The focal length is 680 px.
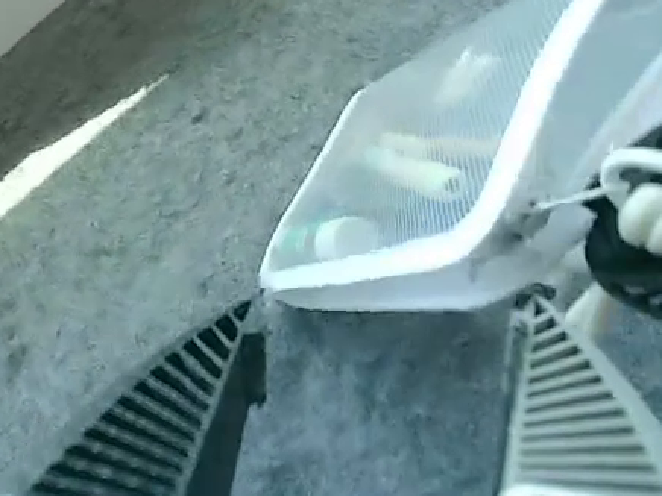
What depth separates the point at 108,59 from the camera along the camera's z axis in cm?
45.0

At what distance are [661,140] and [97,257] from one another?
321 mm

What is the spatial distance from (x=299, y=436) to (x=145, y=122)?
217 mm

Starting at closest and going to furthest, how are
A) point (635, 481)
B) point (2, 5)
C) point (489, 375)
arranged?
1. point (635, 481)
2. point (489, 375)
3. point (2, 5)

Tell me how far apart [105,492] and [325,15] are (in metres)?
0.38

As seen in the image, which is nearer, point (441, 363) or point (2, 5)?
point (441, 363)

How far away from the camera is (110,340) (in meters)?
0.37

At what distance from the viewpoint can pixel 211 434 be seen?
3.80 inches

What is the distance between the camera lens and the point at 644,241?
0.468 ft

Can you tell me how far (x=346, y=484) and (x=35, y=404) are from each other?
0.17 meters

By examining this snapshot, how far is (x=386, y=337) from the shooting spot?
1.073 ft

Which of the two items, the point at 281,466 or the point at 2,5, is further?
the point at 2,5

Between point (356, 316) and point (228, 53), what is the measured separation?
194 mm

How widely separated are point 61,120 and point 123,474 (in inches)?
15.83

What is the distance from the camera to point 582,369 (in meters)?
0.10

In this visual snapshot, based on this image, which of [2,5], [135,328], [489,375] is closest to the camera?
[489,375]

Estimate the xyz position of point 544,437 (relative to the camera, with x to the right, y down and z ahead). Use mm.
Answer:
(26, 23, 86)

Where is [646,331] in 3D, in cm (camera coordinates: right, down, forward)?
(13.3, 3.5, 30.0)

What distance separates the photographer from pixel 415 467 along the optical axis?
0.30m

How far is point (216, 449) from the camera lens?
99mm

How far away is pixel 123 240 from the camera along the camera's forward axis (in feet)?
1.28

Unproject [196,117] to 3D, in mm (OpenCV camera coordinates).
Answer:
(-82, -79, 410)
